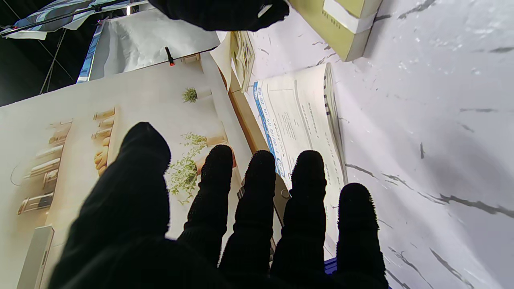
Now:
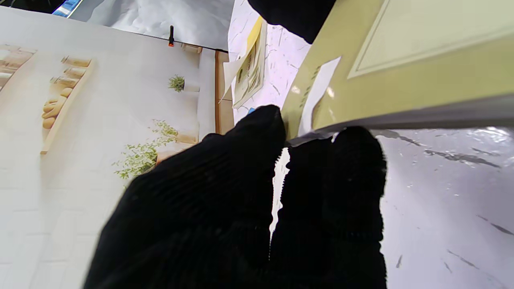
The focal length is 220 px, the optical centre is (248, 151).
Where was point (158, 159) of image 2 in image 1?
[197, 167]
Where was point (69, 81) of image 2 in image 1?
[105, 132]
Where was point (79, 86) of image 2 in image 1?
[114, 132]
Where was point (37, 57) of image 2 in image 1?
[76, 123]
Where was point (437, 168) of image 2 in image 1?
[418, 27]
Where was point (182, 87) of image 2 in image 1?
[195, 97]
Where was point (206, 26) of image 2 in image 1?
[199, 33]
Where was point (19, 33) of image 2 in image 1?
[55, 110]
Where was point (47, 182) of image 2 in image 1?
hidden
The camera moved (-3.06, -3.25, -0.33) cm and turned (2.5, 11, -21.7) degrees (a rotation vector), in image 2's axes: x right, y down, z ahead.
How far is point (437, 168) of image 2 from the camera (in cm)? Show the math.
Match in image 1: (418, 27)
Lens distortion: small
Without the rotation = (418, 27) rotated by (-2.5, -11, 21.7) degrees = (383, 108)
Shift in y = 108 - 168 = -60 px
Pixels from centre = 108 - 151 = -43 px
Depth = (focal length × move down - pixels from centre × move ahead) / shift = (220 × (-3.25) - (-43) × (-0.33)) / (-60) = (-715 - 14.19) / (-60) = -729.19 / (-60) = 12.2 cm
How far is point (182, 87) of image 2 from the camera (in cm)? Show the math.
Match in image 1: (195, 97)
Lens distortion: small
Without the rotation = (195, 97) rotated by (-2.5, -11, 21.7) degrees = (173, 80)
Shift in x = 173 - 182 = -9 px, too small to triangulate
Estimated depth ≈ 92.8 cm
